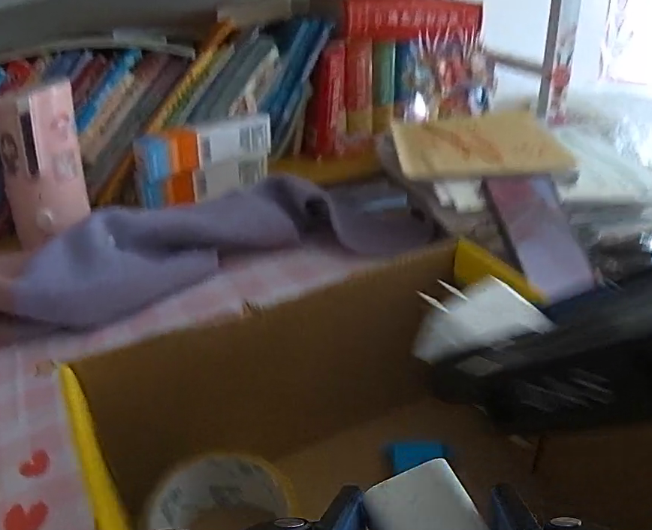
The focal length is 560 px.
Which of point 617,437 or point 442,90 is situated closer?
point 617,437

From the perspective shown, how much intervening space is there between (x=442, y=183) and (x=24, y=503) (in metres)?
0.442

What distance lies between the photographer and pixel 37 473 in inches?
13.05

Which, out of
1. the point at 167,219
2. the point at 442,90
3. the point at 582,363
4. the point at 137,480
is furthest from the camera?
the point at 442,90

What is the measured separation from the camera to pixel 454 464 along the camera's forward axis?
0.324 metres

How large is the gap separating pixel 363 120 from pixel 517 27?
0.379m

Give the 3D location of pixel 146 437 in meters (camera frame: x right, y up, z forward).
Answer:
(-0.099, -0.087, 0.282)

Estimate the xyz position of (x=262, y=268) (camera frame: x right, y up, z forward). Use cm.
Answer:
(-6.3, -0.2, 55.9)

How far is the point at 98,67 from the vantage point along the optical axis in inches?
21.73

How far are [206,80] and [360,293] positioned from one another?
41.0 centimetres

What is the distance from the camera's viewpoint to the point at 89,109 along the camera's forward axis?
1.848 ft

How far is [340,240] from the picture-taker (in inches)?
22.45

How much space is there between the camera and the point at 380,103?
788 millimetres

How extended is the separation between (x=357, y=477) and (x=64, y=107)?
1.423ft

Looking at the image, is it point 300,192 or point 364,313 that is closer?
point 364,313

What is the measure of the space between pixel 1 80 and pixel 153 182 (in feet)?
0.714

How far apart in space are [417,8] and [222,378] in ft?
1.992

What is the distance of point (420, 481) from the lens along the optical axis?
0.429 feet

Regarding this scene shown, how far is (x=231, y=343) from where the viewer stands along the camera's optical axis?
0.939 ft

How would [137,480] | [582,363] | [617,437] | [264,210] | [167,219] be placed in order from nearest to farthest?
1. [582,363]
2. [617,437]
3. [137,480]
4. [167,219]
5. [264,210]

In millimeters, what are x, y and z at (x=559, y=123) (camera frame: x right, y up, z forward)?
(313, 206, 717)

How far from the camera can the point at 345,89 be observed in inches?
29.03
